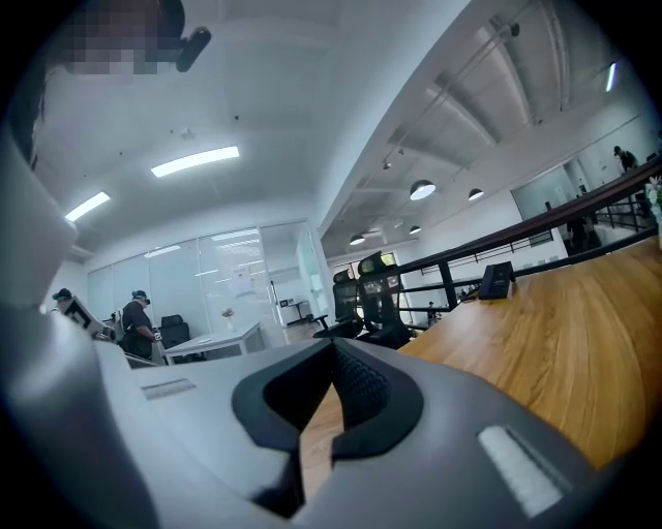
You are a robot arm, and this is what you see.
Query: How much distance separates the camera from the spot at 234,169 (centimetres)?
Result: About 265.6 cm
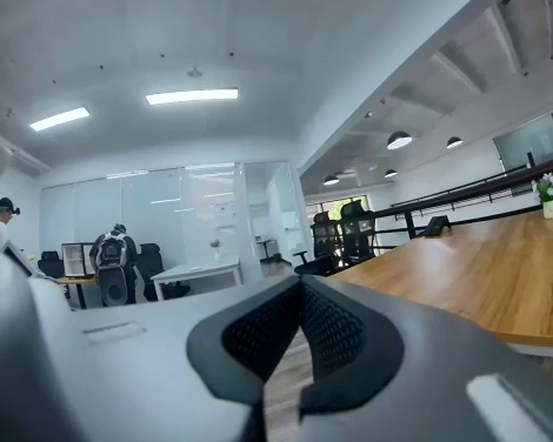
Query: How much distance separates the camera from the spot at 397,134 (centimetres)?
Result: About 293.2 cm
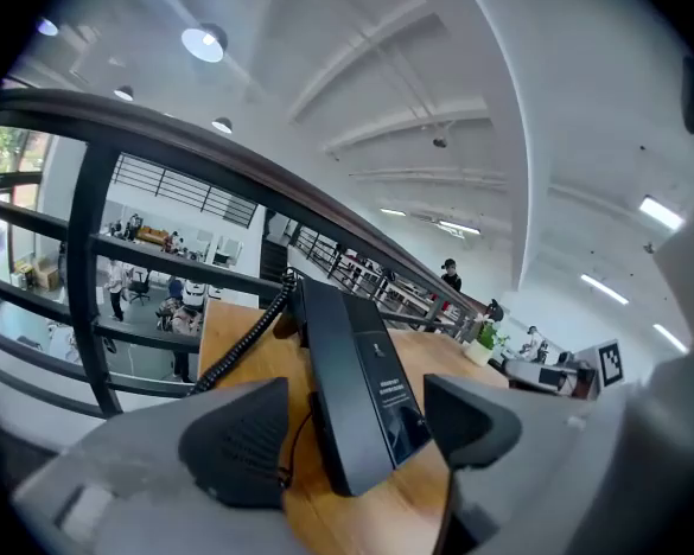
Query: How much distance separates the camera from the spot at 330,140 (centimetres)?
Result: About 517.2 cm
